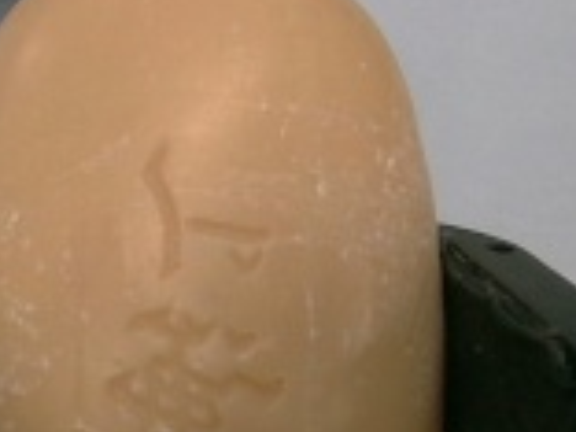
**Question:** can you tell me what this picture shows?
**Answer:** it's a close-up of a smooth, tan, rounded object that looks like a bar of soap with marks pressed into it, with a dark piece beside it and a plain pale grey background.

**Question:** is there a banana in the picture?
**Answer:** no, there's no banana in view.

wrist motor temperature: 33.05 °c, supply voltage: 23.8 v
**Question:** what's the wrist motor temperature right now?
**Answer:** 33.05 °c

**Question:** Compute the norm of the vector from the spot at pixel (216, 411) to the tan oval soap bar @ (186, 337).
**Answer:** 0.8 cm

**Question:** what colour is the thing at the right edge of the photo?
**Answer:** it's black, or a very dark grey.

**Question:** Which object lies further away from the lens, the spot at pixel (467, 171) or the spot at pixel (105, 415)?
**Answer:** the spot at pixel (467, 171)

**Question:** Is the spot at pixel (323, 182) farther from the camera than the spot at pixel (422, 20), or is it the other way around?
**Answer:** the spot at pixel (422, 20)

